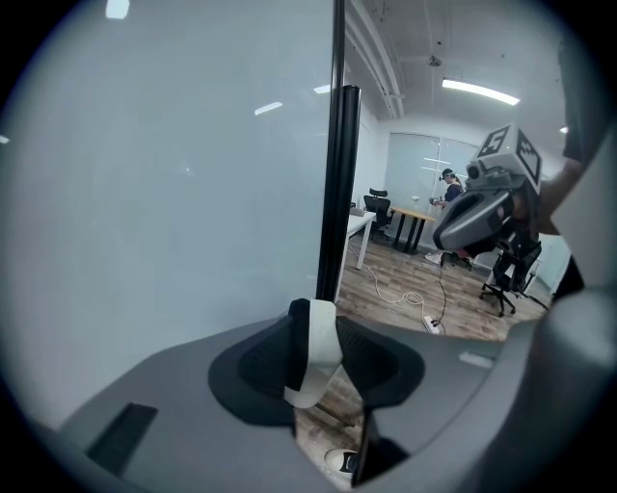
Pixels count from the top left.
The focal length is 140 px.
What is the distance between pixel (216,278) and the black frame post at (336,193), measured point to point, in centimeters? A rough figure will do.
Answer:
It comes to 12 cm.
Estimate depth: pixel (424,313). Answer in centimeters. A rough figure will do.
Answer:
Pixel (424,313) sits about 123 cm away.
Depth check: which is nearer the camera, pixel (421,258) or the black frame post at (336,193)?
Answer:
The black frame post at (336,193) is the nearer one.
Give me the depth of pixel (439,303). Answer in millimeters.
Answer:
Roughly 1346 mm.
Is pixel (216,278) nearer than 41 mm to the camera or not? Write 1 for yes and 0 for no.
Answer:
0
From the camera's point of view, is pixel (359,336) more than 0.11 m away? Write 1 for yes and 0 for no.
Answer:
0
